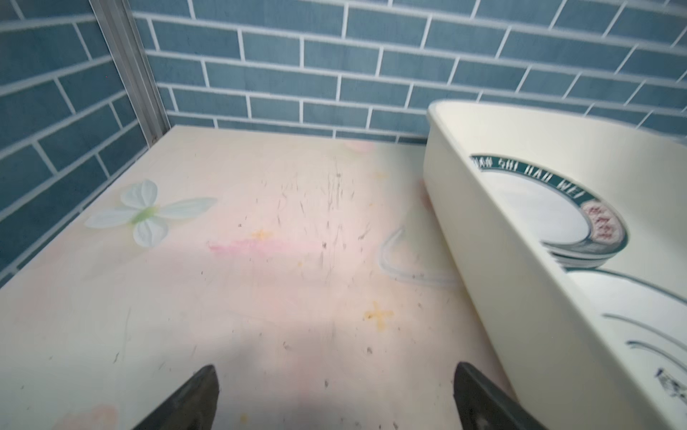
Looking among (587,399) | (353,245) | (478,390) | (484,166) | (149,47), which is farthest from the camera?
(149,47)

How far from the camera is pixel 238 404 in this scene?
0.146 meters

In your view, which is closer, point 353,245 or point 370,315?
point 370,315

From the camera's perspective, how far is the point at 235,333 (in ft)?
0.582

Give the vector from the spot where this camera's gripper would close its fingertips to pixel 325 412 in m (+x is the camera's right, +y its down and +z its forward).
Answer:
(-0.005, 0.049, 0.052)

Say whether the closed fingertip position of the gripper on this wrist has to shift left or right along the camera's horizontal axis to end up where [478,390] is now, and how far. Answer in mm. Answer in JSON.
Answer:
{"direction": "right", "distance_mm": 46}

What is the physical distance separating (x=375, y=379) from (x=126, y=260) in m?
0.234

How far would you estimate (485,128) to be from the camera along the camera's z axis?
1.156 feet

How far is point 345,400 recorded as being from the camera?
0.495 feet

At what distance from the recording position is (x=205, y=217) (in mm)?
263

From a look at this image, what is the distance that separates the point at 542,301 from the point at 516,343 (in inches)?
1.54

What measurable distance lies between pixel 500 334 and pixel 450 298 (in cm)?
5.5

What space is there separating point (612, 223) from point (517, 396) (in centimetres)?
23.8

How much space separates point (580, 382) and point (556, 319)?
24 mm

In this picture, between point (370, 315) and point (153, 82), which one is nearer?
point (370, 315)

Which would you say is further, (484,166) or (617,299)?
(484,166)

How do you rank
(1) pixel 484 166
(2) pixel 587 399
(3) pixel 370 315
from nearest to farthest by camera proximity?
(2) pixel 587 399
(3) pixel 370 315
(1) pixel 484 166

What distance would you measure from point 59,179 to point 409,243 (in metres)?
0.426

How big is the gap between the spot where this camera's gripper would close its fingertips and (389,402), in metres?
0.083

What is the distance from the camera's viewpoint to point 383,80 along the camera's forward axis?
0.407 m

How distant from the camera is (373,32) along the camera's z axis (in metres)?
0.364

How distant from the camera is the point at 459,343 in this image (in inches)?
7.29

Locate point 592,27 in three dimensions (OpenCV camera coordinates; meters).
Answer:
(0.393, -0.296, 0.369)

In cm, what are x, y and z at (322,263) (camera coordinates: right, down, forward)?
(-1.2, 2.6, 22.9)

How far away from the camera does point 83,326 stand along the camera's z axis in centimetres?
17.4

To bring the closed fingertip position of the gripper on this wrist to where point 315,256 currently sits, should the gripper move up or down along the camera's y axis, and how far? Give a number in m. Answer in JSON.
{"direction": "up", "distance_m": 0.031}

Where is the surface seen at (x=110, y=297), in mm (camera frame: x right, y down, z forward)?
(-179, 46, 191)
